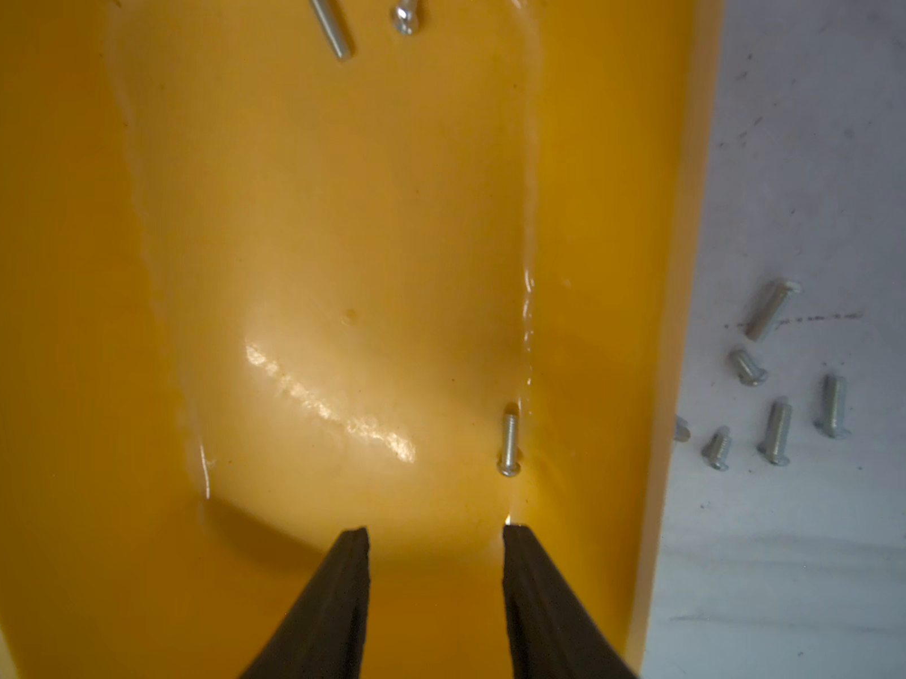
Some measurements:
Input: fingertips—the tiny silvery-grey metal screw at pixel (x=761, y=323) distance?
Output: About 150 mm.
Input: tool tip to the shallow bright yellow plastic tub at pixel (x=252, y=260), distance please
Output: About 109 mm.
